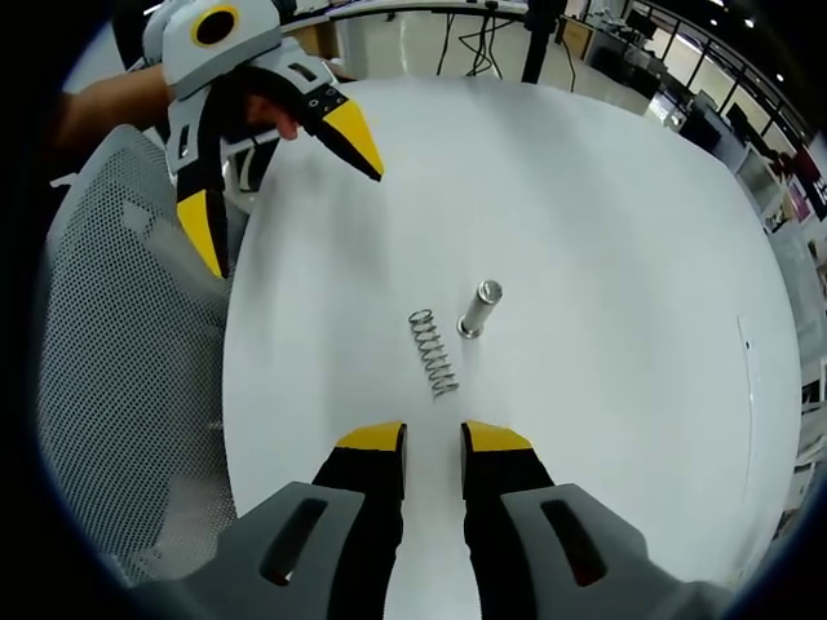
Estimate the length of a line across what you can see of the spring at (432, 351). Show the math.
Physical span ≈ 5.3 cm
Edge pixels: (418, 312), (446, 391)
Span in pixels = √((446 − 418)² + (391 − 312)²) = 84 px
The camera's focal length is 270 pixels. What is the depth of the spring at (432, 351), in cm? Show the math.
Depth = focal length × physical span / span in pixels = 270 × 5.3 / 84 = 17.0 cm
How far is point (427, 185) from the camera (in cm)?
22.1
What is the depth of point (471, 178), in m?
0.225
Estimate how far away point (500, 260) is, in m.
0.193
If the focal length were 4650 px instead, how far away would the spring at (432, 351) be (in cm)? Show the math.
Depth = focal length × physical span / span in pixels = 4650 × 5.3 / 84 = 293.4 cm
